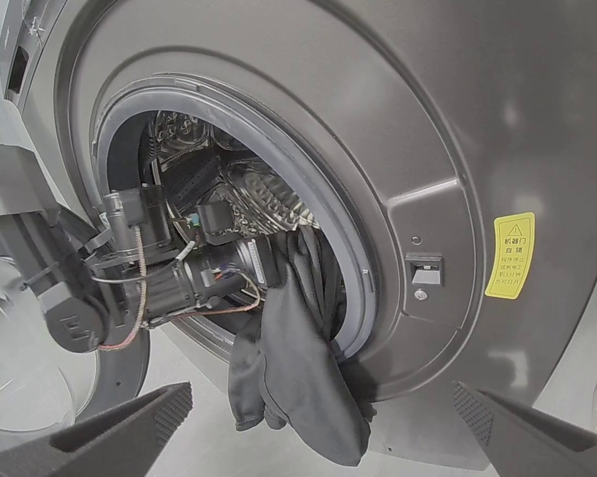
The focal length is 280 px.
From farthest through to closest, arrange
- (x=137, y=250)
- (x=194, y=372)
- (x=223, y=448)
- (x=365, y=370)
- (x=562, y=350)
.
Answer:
(x=194, y=372) → (x=223, y=448) → (x=365, y=370) → (x=137, y=250) → (x=562, y=350)

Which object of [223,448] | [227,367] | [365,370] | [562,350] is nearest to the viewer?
[562,350]

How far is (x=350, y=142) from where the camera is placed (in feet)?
0.440

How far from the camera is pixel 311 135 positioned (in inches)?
5.62

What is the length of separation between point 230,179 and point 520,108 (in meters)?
0.586

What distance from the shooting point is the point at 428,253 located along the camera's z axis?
0.149 m

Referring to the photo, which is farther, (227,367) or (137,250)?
(227,367)

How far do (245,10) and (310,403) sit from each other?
30.7 cm

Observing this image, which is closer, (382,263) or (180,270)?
(382,263)

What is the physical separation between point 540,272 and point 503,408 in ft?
0.286

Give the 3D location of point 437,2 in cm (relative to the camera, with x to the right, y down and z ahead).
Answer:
(4.8, -8.5, 7.4)

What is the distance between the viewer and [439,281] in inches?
6.08

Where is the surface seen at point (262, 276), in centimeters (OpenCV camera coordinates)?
(-3.3, 3.4, 25.0)

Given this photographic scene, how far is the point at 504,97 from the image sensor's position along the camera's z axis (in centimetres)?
8.3

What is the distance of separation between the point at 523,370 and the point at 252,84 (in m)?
0.263

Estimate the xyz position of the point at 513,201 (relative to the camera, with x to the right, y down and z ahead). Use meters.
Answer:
(0.095, -0.017, 0.103)

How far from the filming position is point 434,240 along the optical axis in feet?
0.464

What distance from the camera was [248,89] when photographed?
14.2 cm

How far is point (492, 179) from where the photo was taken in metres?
0.104

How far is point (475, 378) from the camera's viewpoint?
0.608ft

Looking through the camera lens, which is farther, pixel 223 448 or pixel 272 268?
pixel 223 448

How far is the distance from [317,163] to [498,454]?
14.8 cm

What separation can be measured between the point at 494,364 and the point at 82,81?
0.417 metres
